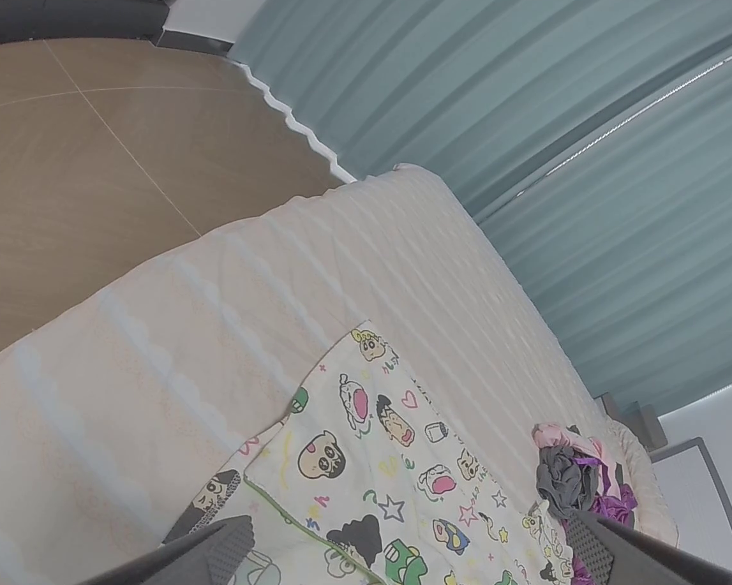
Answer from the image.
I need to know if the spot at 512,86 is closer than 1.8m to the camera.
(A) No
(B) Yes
B
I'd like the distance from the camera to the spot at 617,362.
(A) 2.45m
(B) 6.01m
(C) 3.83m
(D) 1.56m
D
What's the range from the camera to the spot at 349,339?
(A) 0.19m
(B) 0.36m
B
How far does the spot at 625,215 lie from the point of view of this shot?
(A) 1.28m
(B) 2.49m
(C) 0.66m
A
